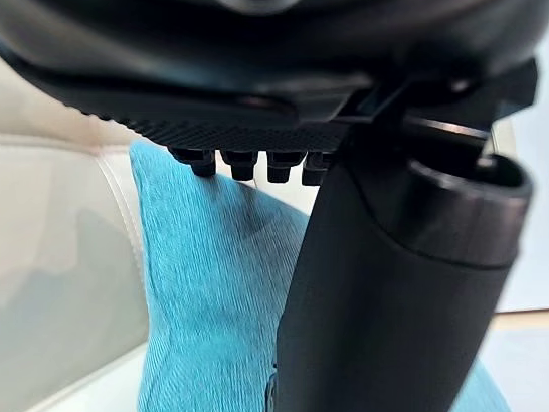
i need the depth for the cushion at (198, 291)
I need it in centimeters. about 13.2 cm
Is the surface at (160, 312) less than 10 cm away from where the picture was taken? nope
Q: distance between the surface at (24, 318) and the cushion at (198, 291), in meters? about 0.150 m
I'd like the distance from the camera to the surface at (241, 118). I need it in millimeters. about 56 mm
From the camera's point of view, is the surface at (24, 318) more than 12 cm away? yep
